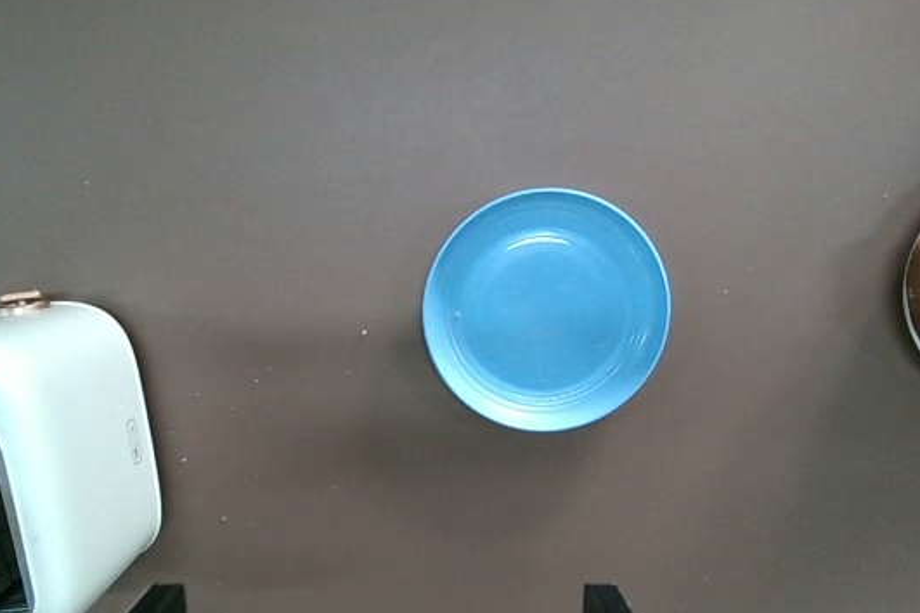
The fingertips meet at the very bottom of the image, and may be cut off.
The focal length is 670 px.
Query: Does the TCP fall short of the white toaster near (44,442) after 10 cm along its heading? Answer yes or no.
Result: yes
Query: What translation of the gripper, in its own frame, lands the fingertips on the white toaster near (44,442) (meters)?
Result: 0.241 to the left, 0.026 down, 0.267 forward
